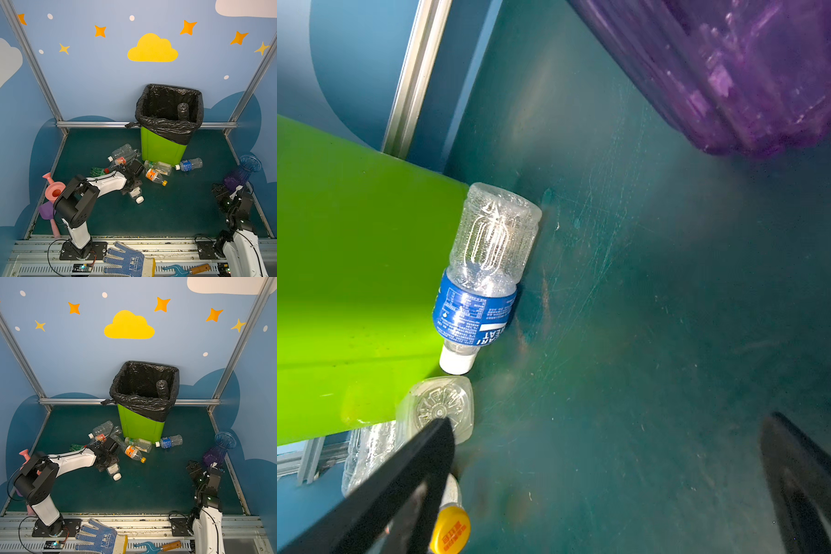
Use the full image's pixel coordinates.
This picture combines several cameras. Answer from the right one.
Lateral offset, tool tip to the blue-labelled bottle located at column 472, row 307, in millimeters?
About 99 millimeters left, I think.
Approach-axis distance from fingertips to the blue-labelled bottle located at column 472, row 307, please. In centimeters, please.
Roughly 14.7 centimeters.
